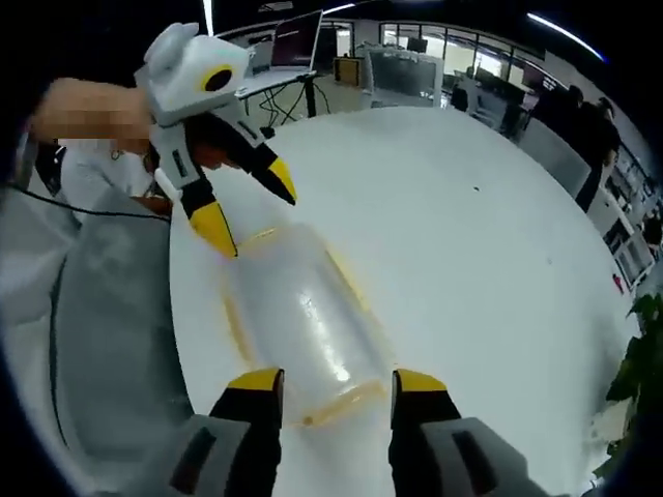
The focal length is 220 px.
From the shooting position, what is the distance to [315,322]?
9.42 inches

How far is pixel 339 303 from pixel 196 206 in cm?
18.2

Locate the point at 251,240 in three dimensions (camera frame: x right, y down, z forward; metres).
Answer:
(-0.121, -0.033, 0.308)

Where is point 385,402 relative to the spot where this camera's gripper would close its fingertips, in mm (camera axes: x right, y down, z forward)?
(43, 88, 59)

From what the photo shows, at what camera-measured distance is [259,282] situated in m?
0.270

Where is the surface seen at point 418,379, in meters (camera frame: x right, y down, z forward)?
(0.043, 0.059, 0.092)

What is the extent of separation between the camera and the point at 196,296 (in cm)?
26.1

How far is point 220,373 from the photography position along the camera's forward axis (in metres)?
0.206

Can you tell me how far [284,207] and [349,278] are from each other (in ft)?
0.541

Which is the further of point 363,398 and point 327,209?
point 327,209

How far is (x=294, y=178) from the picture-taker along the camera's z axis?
387 mm

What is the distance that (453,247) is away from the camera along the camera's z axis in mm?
287

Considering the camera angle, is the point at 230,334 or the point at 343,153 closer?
the point at 230,334

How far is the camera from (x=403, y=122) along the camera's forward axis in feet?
1.809

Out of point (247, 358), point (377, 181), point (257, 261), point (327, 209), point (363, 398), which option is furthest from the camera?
point (377, 181)

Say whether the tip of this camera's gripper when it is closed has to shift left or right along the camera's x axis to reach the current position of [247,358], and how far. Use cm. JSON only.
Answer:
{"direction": "left", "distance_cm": 10.8}

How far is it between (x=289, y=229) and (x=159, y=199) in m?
0.709

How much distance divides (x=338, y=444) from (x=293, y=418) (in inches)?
2.11

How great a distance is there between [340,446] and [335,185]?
38.2 centimetres

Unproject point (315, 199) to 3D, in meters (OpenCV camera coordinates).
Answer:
(-0.028, -0.105, 0.351)

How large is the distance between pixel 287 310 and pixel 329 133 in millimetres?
471

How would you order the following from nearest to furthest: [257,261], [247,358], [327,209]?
1. [247,358]
2. [257,261]
3. [327,209]

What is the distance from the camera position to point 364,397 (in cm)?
19.2

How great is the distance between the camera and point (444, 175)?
0.388 metres

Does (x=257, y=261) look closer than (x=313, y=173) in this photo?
Yes

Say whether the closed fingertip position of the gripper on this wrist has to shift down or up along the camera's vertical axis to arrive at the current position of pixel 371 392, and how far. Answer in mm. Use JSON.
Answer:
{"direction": "down", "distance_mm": 79}

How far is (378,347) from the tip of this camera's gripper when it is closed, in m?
0.107
